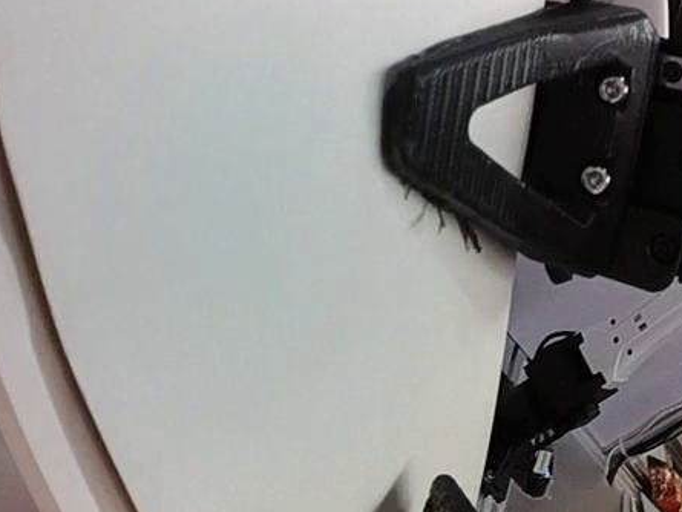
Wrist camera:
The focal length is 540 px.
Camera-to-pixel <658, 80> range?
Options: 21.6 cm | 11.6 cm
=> 11.6 cm
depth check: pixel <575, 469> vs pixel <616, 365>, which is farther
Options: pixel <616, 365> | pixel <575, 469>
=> pixel <575, 469>
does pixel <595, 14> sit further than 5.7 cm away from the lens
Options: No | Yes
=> Yes
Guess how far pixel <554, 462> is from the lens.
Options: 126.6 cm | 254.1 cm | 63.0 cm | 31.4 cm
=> 63.0 cm
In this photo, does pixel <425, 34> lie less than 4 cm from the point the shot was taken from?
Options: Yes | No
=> No
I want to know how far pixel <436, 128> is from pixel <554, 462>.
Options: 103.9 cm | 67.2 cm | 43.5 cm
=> 67.2 cm
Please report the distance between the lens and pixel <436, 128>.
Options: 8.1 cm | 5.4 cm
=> 8.1 cm
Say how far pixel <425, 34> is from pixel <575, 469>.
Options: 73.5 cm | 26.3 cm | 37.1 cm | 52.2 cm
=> 73.5 cm
